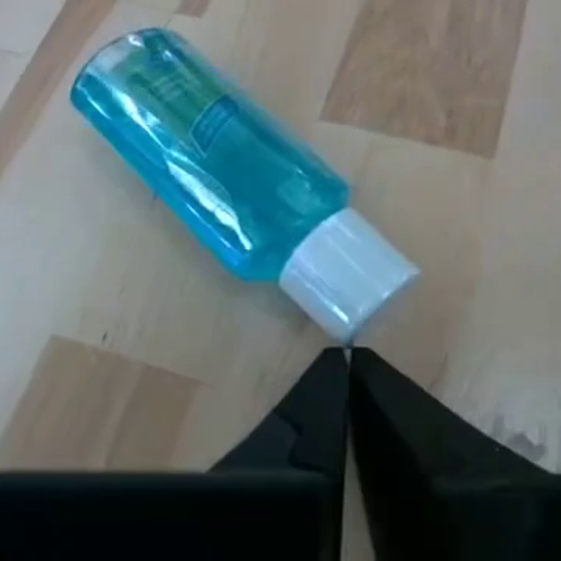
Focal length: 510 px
- the blue bottle at (209,156) grip opening: 3.0 centimeters
- the blue bottle at (209,156) depth estimate: 10.5 centimeters
